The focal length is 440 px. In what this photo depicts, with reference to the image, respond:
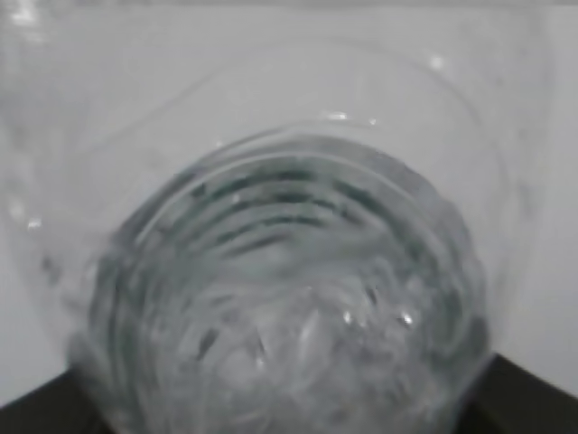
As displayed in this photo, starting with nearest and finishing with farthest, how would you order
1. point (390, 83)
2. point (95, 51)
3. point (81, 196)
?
point (81, 196), point (390, 83), point (95, 51)

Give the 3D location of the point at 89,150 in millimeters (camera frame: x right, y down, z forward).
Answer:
(-115, -29, 256)

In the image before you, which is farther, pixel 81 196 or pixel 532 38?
pixel 532 38

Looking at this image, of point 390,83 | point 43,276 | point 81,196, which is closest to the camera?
point 43,276

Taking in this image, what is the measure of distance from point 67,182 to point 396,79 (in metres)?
0.203

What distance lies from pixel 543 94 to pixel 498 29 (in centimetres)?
8.3

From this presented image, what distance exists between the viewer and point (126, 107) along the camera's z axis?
11.13 inches

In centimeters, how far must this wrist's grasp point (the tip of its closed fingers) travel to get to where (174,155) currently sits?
14.8

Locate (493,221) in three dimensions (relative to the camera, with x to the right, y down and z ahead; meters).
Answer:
(0.086, 0.009, 0.189)

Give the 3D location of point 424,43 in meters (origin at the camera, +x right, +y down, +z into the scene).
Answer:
(0.092, -0.108, 0.307)

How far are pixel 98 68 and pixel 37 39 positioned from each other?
0.080 meters

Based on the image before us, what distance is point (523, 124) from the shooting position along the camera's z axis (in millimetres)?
235

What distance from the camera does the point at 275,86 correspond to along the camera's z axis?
291mm

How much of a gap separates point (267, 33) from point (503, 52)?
164 mm

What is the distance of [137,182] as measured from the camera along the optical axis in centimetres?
23.2

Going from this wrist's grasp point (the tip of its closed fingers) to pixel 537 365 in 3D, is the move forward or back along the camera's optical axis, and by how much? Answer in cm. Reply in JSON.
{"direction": "forward", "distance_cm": 2.2}

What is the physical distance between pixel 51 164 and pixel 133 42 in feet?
0.446

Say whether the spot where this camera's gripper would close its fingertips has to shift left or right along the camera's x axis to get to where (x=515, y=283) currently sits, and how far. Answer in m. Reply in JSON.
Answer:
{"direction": "right", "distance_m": 0.084}

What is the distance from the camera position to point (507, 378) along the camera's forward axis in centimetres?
7.2

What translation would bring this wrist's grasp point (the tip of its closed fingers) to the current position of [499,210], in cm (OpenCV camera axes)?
(9.2, -2.1, 7.4)

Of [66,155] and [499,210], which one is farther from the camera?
[66,155]

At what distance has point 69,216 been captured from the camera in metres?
0.221

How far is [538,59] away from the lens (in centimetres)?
27.5

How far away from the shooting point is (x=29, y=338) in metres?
0.164

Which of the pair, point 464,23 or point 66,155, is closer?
point 66,155

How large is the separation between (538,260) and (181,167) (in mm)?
171

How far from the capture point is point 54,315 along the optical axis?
177 mm
